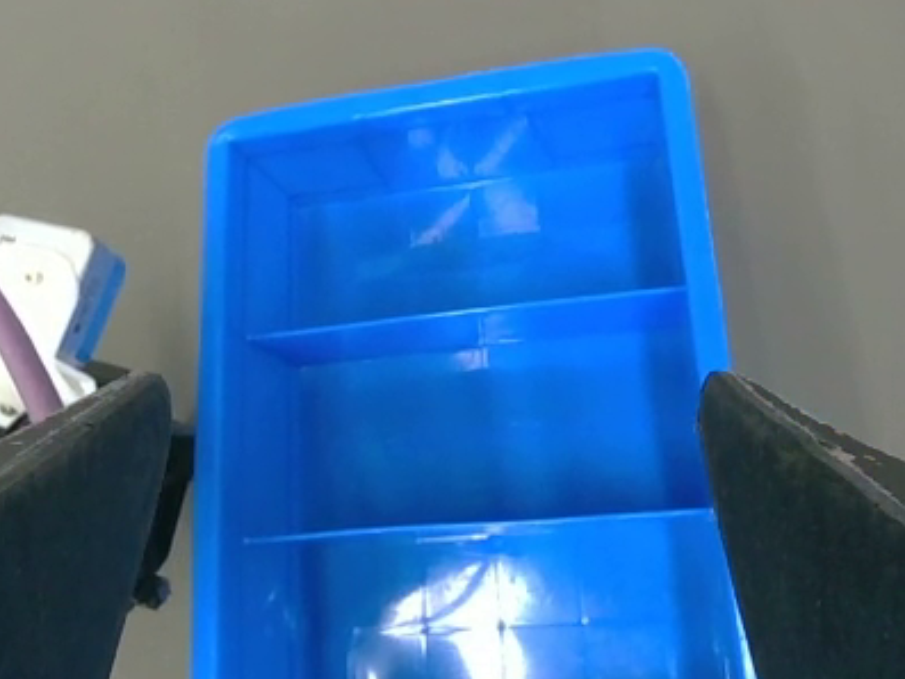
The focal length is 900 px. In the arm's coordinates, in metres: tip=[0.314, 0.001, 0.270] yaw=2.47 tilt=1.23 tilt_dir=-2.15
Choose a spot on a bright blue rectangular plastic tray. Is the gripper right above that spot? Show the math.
Bright blue rectangular plastic tray: at (466, 604)
Where the gripper would land: (577, 514)
Gap right in the picture ≈ -0.049 m
Gap up in the picture ≈ -0.036 m
Picture right, in the arm's axes = (cos(yaw), sin(yaw)) = (cos(2.47), sin(2.47)) = (-0.783, 0.622)
Picture up, in the arm's axes = (-sin(yaw), cos(yaw)) = (-0.622, -0.783)
Move = gap right · picture right + gap up · picture up = -0.049 · (-0.783, 0.622) + (-0.036) · (-0.622, -0.783) = (0.061, -0.002) m
New position = tip + move = (0.314, 0.001) + (0.061, -0.002) = (0.375, -0.001) m
Distance to move = √(0.061² + (-0.002)²) = 0.061 m
Lined up (within 0.02 m)? 0.061 ≥ 0.02, so no
